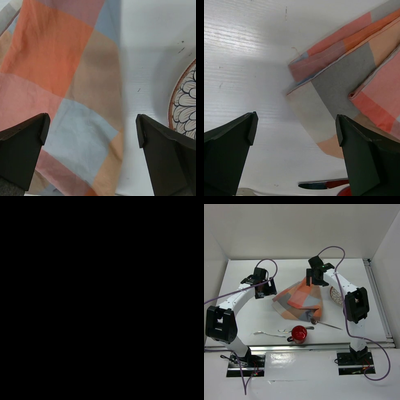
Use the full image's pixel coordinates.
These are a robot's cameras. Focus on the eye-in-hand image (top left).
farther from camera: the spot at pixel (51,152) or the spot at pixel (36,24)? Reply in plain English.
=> My answer is the spot at pixel (51,152).
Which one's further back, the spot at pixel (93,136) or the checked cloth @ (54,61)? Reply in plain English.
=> the spot at pixel (93,136)
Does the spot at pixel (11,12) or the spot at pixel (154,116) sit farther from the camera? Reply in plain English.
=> The spot at pixel (154,116) is further.
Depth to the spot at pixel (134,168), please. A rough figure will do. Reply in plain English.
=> Somewhere near 29 centimetres.
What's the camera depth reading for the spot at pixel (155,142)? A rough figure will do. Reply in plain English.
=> I'd say 11 centimetres.
